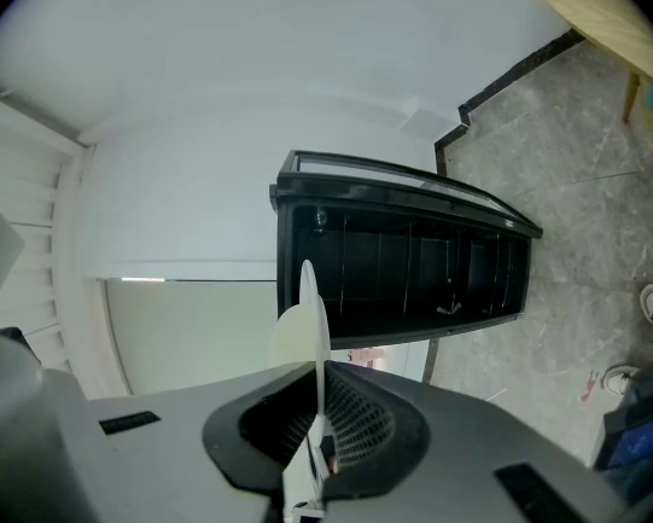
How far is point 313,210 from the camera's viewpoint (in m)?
0.47

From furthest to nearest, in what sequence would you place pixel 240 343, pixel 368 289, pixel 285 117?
1. pixel 240 343
2. pixel 285 117
3. pixel 368 289

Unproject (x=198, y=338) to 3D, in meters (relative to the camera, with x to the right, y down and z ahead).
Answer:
(-0.919, 0.550, 1.070)

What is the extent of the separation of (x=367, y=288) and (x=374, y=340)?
1.160 feet

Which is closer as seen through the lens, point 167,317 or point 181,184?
point 181,184

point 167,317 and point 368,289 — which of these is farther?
point 167,317

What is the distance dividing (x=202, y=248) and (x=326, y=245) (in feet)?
2.28

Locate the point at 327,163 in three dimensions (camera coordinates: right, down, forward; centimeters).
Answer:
(0.6, -38.4, 66.6)

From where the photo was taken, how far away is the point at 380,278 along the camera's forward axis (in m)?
0.80

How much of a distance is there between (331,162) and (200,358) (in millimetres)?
1506

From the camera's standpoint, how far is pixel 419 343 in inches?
47.83

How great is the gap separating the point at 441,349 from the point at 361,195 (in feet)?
4.58

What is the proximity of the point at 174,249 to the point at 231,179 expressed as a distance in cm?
51.2

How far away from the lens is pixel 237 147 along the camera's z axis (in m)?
0.90

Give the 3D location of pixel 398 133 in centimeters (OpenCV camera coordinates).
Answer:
(51.6, -91.2, 110.1)

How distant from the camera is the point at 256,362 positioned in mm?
1164

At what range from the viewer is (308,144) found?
98.2 cm

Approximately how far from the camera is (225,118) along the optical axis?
34.44 inches

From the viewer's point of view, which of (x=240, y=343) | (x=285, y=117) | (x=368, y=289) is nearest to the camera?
(x=368, y=289)

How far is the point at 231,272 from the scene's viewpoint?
0.91m

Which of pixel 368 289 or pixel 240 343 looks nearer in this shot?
pixel 368 289

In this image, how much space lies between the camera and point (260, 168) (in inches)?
36.71

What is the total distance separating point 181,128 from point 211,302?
117.7 cm
